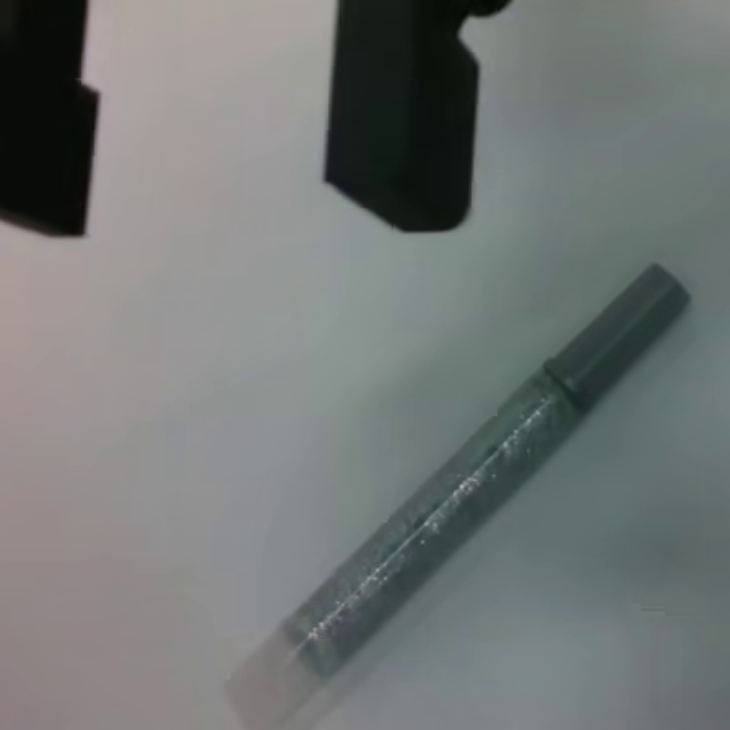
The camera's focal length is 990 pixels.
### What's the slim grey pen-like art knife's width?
0.6 inches

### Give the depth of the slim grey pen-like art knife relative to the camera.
8.1 inches

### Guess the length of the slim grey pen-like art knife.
5.2 inches

